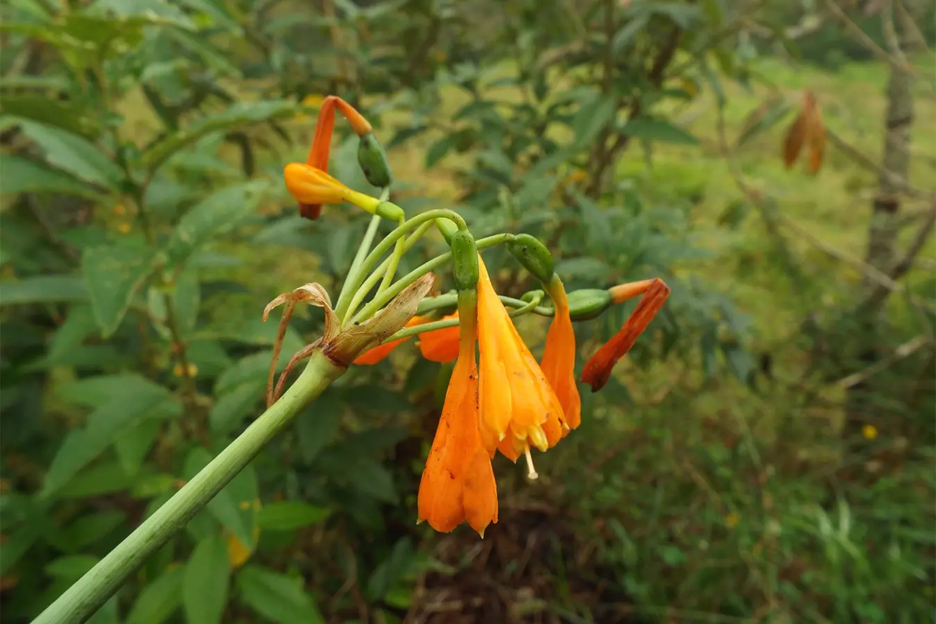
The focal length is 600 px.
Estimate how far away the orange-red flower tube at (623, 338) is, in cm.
12.5
